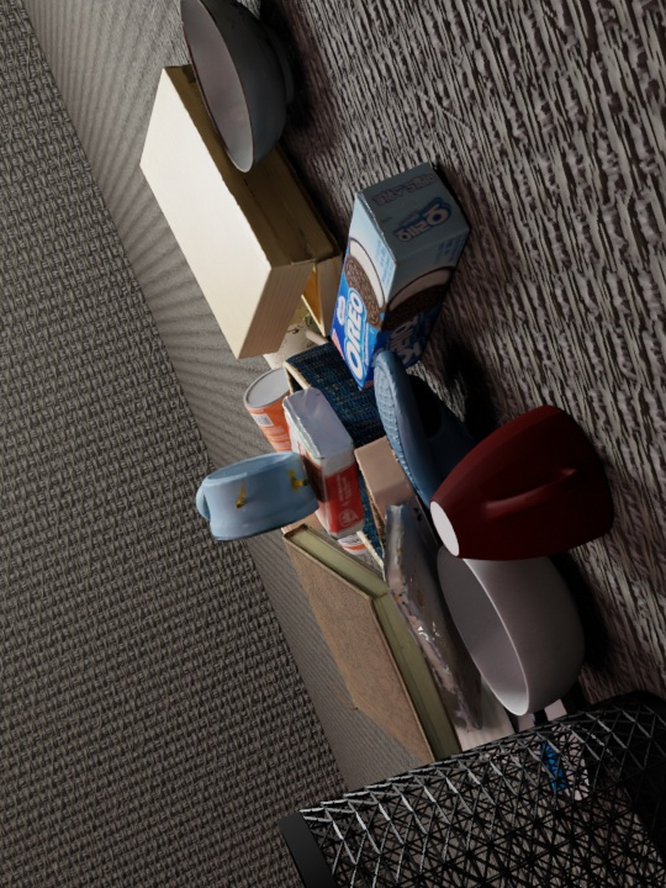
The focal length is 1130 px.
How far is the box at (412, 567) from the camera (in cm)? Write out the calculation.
Endpoints: (372, 442), (466, 730)
Actual size ~ 23.6 cm
Size in pixels = sqrt((466 - 372)**2 + (730 - 442)**2) = 303 px
Depth = focal length * actual size / size in pixels = 1130 * 23.6 / 303 = 88.0 cm
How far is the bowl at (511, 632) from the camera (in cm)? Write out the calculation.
Endpoints: (445, 549), (521, 716)
Actual size ~ 12.9 cm
Size in pixels = sqrt((521 - 445)**2 + (716 - 549)**2) = 183 px
Depth = focal length * actual size / size in pixels = 1130 * 12.9 / 183 = 79.7 cm
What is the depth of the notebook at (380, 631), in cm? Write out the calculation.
Endpoints: (318, 530), (422, 764)
Actual size ~ 22.4 cm
Size in pixels = sqrt((422 - 318)**2 + (764 - 530)**2) = 256 px
Depth = focal length * actual size / size in pixels = 1130 * 22.4 / 256 = 98.9 cm
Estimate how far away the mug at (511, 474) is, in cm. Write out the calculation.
Endpoints: (439, 536), (600, 455)
Actual size ~ 10.5 cm
Size in pixels = sqrt((600 - 439)**2 + (536 - 455)**2) = 180 px
Depth = focal length * actual size / size in pixels = 1130 * 10.5 / 180 = 65.9 cm
